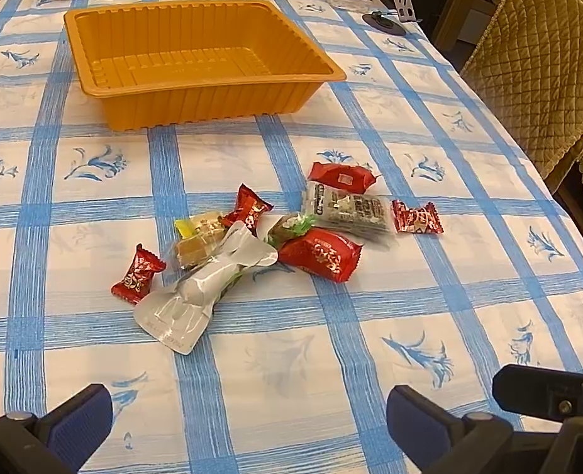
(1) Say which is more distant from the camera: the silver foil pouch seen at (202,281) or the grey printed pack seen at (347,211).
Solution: the grey printed pack
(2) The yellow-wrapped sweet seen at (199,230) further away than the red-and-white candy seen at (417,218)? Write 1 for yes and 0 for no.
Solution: 0
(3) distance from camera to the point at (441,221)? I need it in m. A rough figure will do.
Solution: 0.48 meters
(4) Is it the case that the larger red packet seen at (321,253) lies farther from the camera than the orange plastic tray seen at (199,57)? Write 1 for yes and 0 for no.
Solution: 0
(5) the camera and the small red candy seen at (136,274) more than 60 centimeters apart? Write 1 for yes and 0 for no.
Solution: 0
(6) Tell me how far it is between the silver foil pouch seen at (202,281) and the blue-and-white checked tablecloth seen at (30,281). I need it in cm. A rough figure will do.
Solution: 13 centimeters
